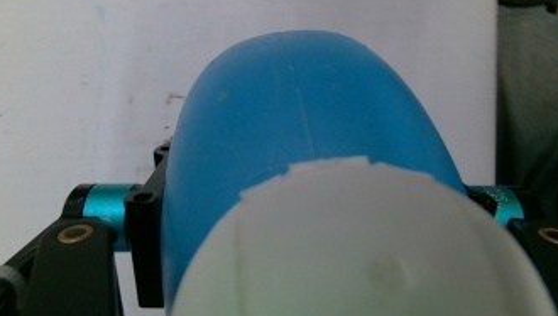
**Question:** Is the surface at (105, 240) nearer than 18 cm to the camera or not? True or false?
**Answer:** True

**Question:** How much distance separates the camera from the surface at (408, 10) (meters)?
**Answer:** It's about 0.282 m away.

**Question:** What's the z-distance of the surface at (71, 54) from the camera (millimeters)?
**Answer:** 278 mm from the camera.

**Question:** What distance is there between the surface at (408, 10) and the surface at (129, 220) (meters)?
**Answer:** Estimated: 0.265 m.

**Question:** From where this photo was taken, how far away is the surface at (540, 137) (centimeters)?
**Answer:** Approximately 37.0 cm.

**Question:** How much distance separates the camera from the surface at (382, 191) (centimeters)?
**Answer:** The depth is 7.2 cm.

